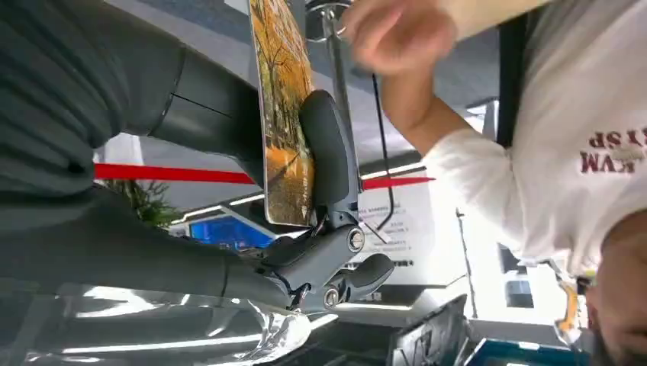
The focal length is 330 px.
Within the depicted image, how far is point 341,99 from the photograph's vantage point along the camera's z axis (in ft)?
5.392

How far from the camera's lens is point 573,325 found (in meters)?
1.506

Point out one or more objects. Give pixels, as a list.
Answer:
- card [286, 114]

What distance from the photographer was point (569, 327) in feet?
4.955
